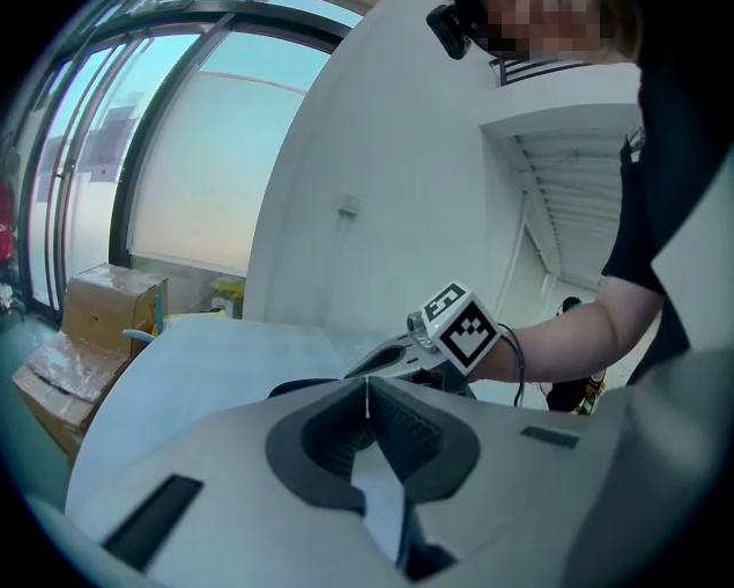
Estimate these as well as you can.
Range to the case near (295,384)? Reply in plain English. The distance between the lens and the case near (295,384) is 26.0 cm.
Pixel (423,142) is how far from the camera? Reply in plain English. The range from the camera to pixel (423,142) is 79.8 cm.
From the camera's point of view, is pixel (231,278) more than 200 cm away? No
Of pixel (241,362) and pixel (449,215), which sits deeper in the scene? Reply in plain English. In this photo, of pixel (241,362) and pixel (449,215), the more distant one is pixel (449,215).
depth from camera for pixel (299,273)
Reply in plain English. The range from the camera to pixel (299,273) is 76.2 cm.
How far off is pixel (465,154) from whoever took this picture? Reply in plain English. The depth of pixel (465,154) is 93.9 cm.
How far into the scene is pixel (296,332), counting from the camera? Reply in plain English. In this image, the depth of pixel (296,332) is roughly 52.9 cm.
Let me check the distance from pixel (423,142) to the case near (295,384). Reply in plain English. A straight line from pixel (423,142) to the case near (295,384) would be 124.7 cm long.
